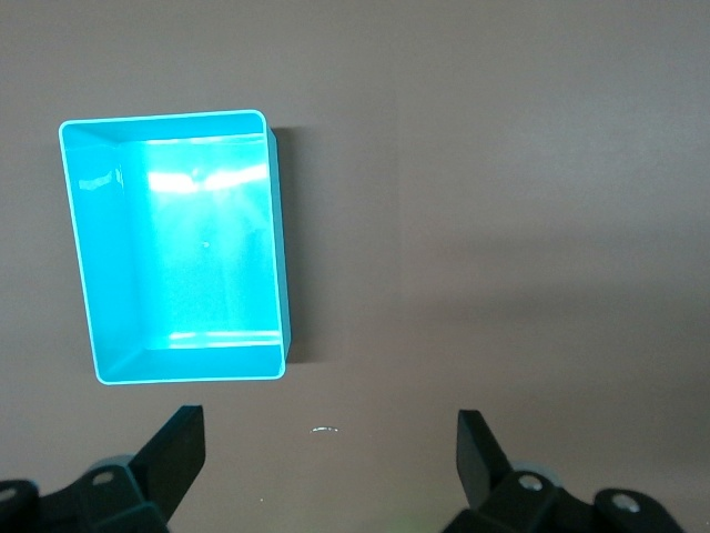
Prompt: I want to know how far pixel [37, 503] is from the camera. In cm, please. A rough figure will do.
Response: 10 centimetres

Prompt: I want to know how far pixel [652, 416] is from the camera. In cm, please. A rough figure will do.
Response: 64 centimetres

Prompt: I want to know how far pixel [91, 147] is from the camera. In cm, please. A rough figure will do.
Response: 54 centimetres

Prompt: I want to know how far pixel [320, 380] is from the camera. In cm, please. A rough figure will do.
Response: 64 centimetres

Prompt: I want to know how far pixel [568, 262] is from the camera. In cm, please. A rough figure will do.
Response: 60 centimetres

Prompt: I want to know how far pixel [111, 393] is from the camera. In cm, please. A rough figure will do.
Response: 65 centimetres

